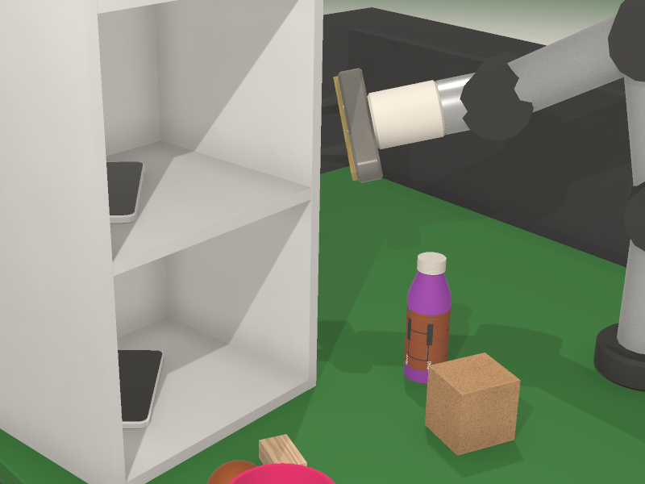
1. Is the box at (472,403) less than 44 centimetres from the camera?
no
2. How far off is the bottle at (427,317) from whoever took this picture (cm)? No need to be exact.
Looks like 114 centimetres.
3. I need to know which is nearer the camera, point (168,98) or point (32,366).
I'd say point (32,366).
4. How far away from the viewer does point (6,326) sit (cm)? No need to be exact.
101 centimetres or so.
